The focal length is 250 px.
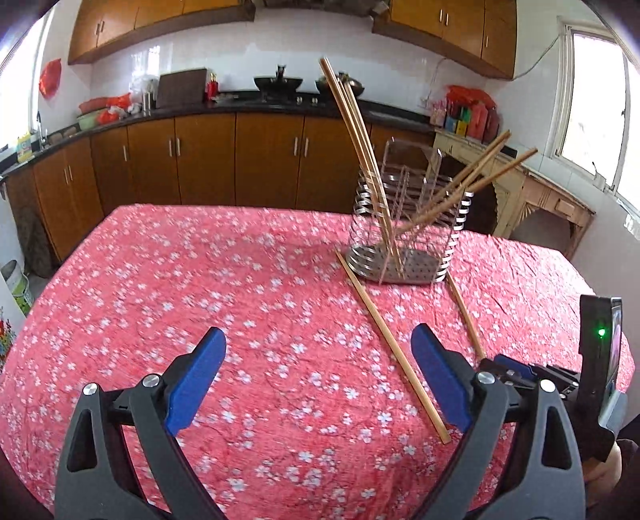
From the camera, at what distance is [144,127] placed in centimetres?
100.5

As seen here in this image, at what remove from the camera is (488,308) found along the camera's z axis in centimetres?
27.0

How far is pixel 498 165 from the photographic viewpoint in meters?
0.709

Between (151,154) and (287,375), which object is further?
(151,154)

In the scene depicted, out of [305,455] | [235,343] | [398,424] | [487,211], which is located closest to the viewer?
[305,455]

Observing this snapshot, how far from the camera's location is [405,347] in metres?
0.215

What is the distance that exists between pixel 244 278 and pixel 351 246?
14.5cm

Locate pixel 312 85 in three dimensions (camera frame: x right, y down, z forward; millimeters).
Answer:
(-50, -1233, 1432)

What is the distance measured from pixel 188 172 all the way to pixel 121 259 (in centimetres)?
121.7

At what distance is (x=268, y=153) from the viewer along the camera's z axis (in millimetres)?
1233

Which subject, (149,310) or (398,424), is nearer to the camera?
(398,424)

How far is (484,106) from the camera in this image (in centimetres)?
121.1

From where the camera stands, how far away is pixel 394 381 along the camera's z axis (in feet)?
0.604

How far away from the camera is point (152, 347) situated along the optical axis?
17.3cm

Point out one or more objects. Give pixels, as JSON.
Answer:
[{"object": "metal wire utensil holder", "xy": [404, 223]}, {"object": "pale wooden side table", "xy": [532, 196]}]

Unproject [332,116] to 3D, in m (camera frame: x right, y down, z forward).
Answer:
(0.069, -0.748, 1.132)

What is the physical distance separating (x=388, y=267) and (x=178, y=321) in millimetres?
244

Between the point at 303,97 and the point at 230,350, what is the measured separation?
1.569 metres
